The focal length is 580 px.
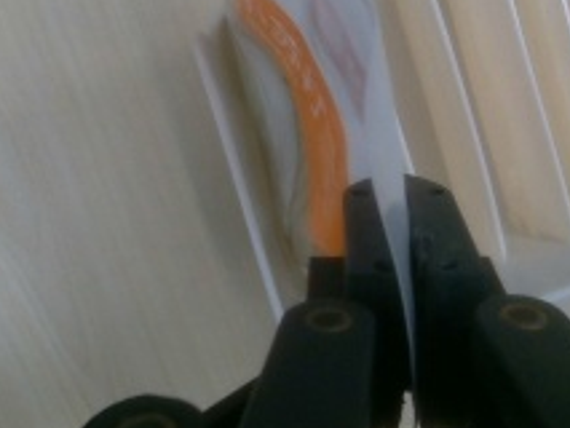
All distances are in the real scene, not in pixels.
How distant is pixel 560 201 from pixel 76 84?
219 millimetres

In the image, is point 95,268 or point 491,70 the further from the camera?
point 95,268

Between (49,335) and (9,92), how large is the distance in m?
0.115

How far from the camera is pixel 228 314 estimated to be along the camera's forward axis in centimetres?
28.7

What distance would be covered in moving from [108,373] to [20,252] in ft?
0.231

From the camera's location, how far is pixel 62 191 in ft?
0.920

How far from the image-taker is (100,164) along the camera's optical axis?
279mm

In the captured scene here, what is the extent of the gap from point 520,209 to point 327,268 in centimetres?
18.5

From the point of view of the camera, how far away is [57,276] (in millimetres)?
285

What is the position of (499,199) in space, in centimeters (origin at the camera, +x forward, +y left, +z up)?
(26.6, -10.1, 0.7)

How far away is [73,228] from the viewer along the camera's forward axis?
282 mm

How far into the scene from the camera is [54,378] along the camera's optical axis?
0.291 metres

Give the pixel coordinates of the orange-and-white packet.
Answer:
(309, 65)

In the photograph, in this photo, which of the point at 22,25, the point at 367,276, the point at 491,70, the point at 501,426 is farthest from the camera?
the point at 22,25

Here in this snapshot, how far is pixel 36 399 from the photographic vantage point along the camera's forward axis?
0.292 m

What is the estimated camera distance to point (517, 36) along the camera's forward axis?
0.708ft

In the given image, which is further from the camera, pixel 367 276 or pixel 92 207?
pixel 92 207

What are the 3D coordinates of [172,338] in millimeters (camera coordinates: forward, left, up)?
(289, 53, -59)
